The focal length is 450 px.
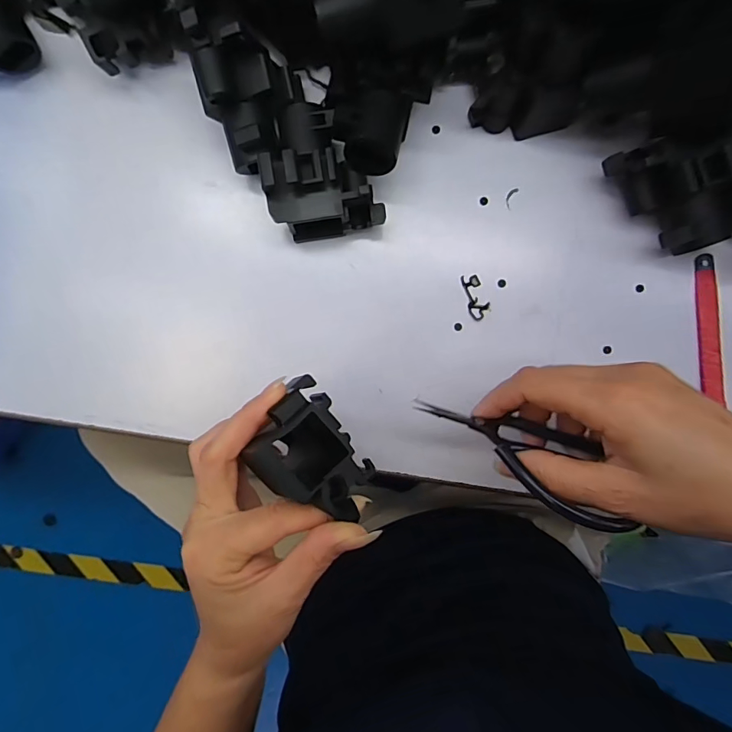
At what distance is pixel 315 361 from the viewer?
301 mm

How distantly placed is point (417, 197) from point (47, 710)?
150.5 centimetres

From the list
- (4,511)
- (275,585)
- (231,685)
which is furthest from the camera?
(4,511)

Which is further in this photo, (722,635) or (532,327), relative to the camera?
(722,635)

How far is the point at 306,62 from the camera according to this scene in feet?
0.935

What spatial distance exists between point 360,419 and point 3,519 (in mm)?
1114

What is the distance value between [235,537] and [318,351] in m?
0.132

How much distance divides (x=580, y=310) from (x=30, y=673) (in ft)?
4.779

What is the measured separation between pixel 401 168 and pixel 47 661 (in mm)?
1422

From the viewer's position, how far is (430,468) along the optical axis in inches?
11.70

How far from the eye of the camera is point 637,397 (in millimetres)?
192

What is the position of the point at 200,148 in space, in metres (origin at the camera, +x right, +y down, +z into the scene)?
(-0.106, -0.140, 0.289)

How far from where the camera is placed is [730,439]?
185 millimetres

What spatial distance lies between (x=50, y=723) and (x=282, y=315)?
1.422m

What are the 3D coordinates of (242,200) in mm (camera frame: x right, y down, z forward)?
(-80, -107, 291)

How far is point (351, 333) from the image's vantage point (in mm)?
298

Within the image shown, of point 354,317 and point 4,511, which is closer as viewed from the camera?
point 354,317

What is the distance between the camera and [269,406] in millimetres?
212

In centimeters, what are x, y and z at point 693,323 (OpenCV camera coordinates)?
(21.1, -2.7, 29.1)

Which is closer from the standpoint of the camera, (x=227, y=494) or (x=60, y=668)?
(x=227, y=494)

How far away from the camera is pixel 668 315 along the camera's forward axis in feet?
0.960

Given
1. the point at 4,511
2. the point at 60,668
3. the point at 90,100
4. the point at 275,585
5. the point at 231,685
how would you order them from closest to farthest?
the point at 275,585 → the point at 231,685 → the point at 90,100 → the point at 4,511 → the point at 60,668

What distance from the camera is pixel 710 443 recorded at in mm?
185
